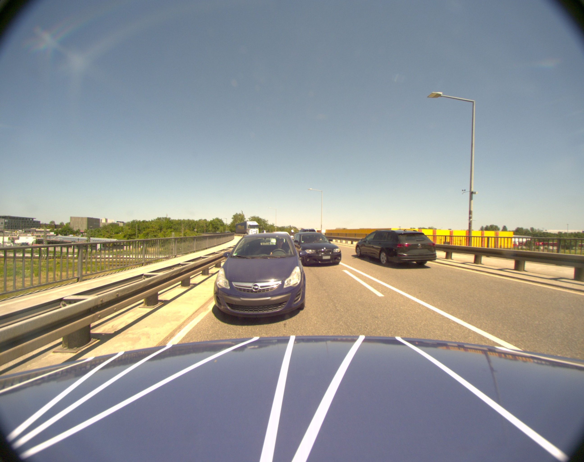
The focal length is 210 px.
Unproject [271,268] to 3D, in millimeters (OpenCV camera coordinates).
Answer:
(-405, 663, 3876)

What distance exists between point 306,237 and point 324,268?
1.88 meters

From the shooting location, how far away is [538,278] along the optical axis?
240 inches

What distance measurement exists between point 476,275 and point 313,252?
559 centimetres

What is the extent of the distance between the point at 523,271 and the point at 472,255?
1495 millimetres

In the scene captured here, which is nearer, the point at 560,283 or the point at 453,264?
the point at 560,283

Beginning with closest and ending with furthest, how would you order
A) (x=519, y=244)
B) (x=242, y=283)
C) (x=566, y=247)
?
(x=242, y=283) < (x=566, y=247) < (x=519, y=244)

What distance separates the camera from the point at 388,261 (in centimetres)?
794

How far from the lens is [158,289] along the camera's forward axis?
3.55 m

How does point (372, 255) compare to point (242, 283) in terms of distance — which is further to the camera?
point (372, 255)

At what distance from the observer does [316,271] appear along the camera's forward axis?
26.8 ft

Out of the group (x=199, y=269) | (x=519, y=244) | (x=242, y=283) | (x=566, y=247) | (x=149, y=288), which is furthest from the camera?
(x=519, y=244)

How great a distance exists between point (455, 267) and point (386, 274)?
3056 millimetres

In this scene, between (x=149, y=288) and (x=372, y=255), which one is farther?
(x=372, y=255)

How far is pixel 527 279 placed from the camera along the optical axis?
6.00 metres

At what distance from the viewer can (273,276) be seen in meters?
3.55

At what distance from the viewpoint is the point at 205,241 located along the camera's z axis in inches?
560

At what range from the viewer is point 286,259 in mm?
5199

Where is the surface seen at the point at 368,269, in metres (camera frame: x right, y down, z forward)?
(3.11, 1.47, 8.44)

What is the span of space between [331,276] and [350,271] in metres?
1.25

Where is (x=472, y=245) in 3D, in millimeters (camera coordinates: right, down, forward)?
(9676, 655, 11049)

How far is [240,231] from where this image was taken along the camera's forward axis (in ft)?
202

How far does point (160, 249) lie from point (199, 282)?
379 cm
